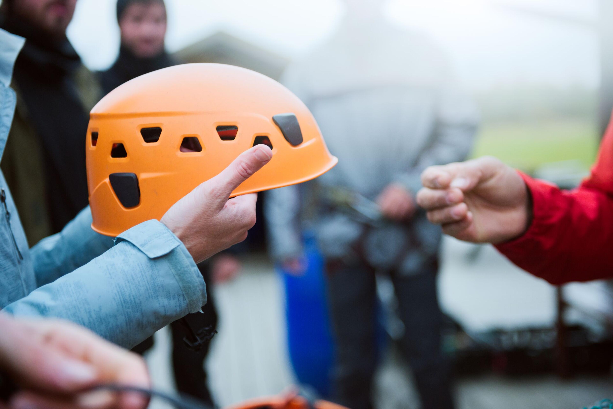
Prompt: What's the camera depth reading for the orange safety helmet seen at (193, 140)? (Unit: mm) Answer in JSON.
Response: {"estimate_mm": 588}

